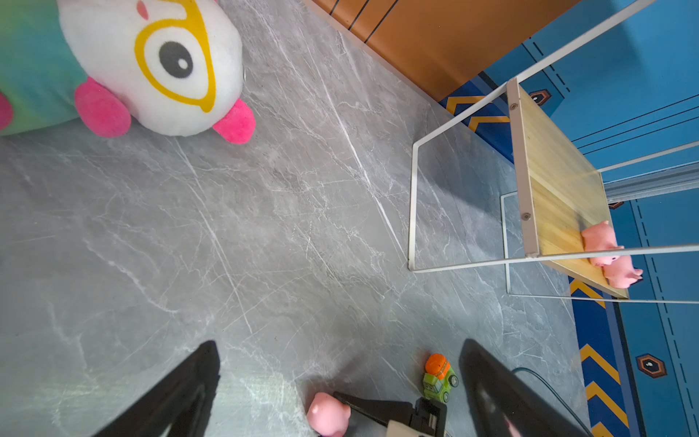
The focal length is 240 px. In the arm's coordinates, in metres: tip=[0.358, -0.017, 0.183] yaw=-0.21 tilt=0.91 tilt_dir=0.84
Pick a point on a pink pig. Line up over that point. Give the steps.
Pink pig: pixel (328, 413)
Spot straight below the gripper: (246, 316)
Error right in the picture ~ 0.078 m
Error up in the picture ~ -0.082 m
Picture right, in the arm's axes = (cos(yaw), sin(yaw)) = (cos(-0.21), sin(-0.21)) = (0.978, -0.208)
Picture up, in the arm's axes = (-sin(yaw), cos(yaw)) = (0.208, 0.978)
Move = error right * picture right + error up * picture up = 0.078 * (0.978, -0.208) + (-0.082) * (0.208, 0.978) = (0.059, -0.096) m
New position = tip + move = (0.358, -0.017) + (0.059, -0.096) = (0.417, -0.113) m
Length of the move = sqrt(0.059**2 + (-0.096)**2) = 0.113 m
Lined up already (within 0.02 m)? 0.113 >= 0.02, so no
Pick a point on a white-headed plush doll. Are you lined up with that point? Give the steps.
White-headed plush doll: pixel (103, 61)
Spot straight below the gripper: (246, 316)
Error right in the picture ~ -0.119 m
Error up in the picture ~ 0.155 m
Picture right, in the arm's axes = (cos(yaw), sin(yaw)) = (cos(-0.21), sin(-0.21)) = (0.978, -0.208)
Picture up, in the arm's axes = (-sin(yaw), cos(yaw)) = (0.208, 0.978)
Move = error right * picture right + error up * picture up = -0.119 * (0.978, -0.208) + 0.155 * (0.208, 0.978) = (-0.084, 0.176) m
New position = tip + move = (0.358, -0.017) + (-0.084, 0.176) = (0.274, 0.159) m
Length of the move = sqrt((-0.084)**2 + 0.176**2) = 0.195 m
Lined up (within 0.02 m)? 0.195 >= 0.02, so no
